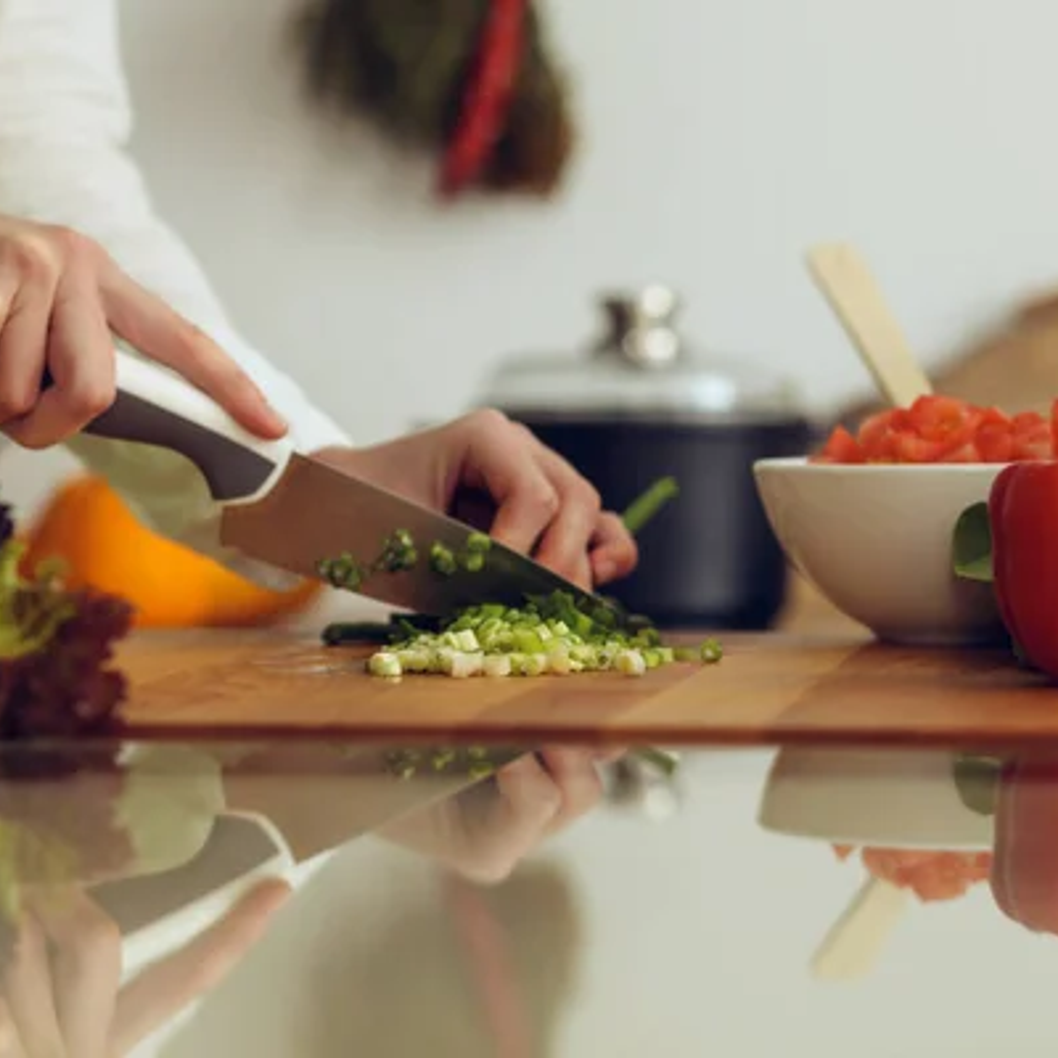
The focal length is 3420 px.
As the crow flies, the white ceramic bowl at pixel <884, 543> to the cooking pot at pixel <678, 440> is 0.3 m.
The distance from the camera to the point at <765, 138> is 2.5 m.
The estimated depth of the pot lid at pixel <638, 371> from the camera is 1.9 m.
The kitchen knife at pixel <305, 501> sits 1.4 m from the camera.
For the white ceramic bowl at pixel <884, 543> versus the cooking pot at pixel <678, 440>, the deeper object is the cooking pot.
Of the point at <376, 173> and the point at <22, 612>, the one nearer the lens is the point at <22, 612>.
